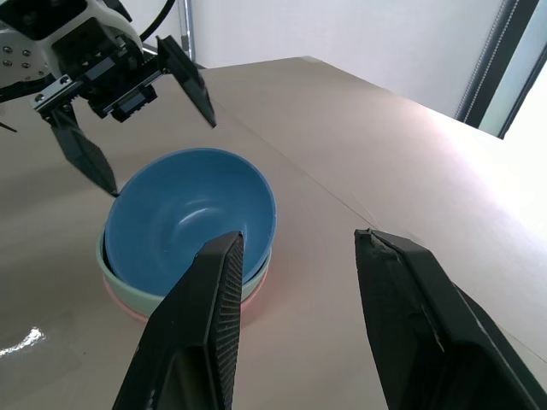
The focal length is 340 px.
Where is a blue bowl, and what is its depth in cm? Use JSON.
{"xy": [194, 196], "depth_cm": 30.9}
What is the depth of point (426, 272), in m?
0.069
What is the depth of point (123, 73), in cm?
22.3
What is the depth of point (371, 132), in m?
0.585
